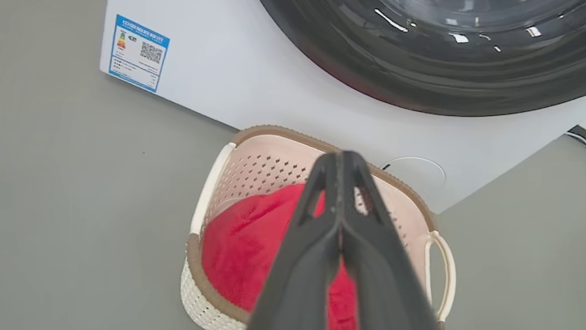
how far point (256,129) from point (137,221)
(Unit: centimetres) 19.0
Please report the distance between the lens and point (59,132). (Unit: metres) 0.546
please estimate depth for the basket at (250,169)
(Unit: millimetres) 545
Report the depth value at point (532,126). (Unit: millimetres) 494
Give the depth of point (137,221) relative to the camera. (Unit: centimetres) 52.9
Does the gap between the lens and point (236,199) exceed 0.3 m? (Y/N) Y
